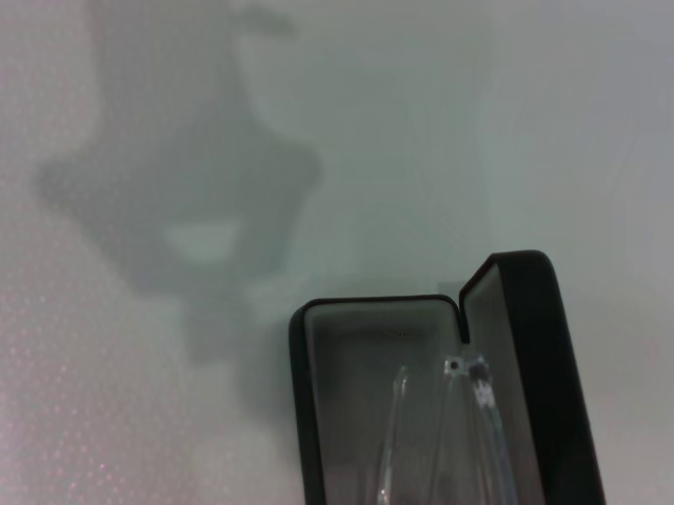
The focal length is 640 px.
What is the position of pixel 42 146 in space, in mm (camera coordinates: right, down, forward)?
(-96, -34, 206)

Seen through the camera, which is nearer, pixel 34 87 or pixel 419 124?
pixel 34 87

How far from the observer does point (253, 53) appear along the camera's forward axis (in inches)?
9.89

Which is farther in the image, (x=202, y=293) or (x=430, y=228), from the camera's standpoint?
(x=430, y=228)

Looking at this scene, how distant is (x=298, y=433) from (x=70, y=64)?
14.7 cm

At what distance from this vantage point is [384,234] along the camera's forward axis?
0.253 meters

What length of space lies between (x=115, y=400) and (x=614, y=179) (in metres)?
0.252

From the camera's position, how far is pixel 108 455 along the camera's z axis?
189 millimetres

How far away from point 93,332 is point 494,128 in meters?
0.194

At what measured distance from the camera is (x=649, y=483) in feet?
0.899

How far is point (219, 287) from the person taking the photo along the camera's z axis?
0.712 feet

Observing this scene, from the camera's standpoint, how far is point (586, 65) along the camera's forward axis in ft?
1.099

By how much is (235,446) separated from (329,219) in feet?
0.294

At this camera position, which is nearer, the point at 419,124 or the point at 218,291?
the point at 218,291

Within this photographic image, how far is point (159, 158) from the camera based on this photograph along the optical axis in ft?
0.725

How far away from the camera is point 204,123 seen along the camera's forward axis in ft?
0.764

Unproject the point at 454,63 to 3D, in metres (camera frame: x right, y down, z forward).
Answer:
(0.051, -0.088, 0.297)
